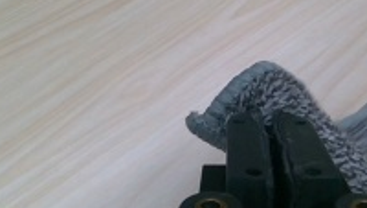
Question: Can you tell how far the surface at [325, 87] is from the camera?
Answer: Around 22cm

Question: Estimate the camera's range to the surface at [171, 172].
Answer: Around 21cm

Question: Please give distance of the surface at [101, 74] from the surface at [325, 87].
Answer: Around 13cm

